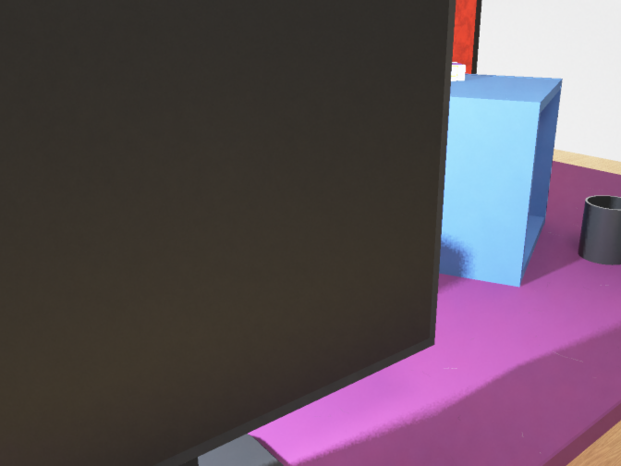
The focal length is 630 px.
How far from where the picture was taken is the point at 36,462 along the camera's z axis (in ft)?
1.329

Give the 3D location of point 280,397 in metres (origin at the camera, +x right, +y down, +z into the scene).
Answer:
(-0.024, 0.135, 0.518)

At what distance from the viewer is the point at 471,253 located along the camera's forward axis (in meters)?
0.938

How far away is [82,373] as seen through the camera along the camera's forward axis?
407mm

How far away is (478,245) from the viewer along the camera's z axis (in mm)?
930

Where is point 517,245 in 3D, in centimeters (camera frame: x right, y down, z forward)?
(30.3, 1.8, 90.3)

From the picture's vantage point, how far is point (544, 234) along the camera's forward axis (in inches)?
44.46

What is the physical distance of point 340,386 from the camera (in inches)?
22.03

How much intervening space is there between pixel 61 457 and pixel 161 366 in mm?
81

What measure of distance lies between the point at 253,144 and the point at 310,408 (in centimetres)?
33.1

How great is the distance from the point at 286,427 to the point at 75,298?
306 mm

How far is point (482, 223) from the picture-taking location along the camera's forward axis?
0.915 metres

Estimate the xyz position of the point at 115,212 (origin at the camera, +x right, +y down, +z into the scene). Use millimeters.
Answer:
(-118, -13, 391)

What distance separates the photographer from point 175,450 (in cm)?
46.8

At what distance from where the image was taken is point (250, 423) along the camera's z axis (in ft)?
1.661
